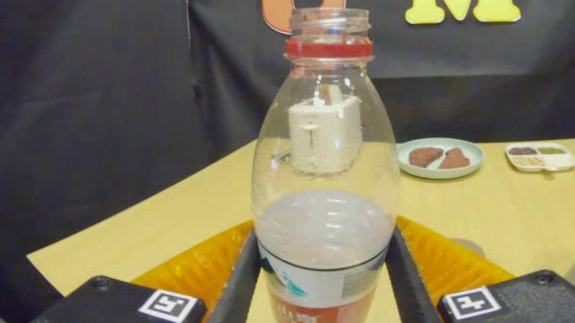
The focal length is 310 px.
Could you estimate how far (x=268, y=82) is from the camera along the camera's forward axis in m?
0.901

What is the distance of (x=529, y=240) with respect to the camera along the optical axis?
337 mm

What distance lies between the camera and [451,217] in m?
0.435

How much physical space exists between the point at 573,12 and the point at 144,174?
4.732 feet

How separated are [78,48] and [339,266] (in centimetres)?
93.8

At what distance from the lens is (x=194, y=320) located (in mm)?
77

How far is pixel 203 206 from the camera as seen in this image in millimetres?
526

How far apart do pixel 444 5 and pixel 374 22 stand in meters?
0.212

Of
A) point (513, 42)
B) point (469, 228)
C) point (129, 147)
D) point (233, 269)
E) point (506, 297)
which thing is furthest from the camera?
point (129, 147)

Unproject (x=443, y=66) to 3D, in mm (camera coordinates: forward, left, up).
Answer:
(733, -419, 279)

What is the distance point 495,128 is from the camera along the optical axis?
29.59 inches

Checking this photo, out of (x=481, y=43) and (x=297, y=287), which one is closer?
(x=297, y=287)

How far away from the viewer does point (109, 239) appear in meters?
0.420

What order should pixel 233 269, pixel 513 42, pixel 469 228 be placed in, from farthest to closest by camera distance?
1. pixel 513 42
2. pixel 469 228
3. pixel 233 269

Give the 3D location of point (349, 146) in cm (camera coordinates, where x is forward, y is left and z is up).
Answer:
(10.0, -2.0, 0.5)

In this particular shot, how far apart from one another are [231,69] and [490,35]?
2.581ft

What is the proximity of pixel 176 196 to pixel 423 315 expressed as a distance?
539 millimetres

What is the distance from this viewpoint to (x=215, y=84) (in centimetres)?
96.9

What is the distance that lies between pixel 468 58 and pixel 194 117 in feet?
2.872

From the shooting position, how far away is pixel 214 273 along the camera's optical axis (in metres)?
0.109

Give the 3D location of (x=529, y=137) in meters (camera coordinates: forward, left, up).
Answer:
(0.727, -0.706, 0.041)

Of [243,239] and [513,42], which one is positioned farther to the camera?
[513,42]

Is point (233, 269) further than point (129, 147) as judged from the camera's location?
No
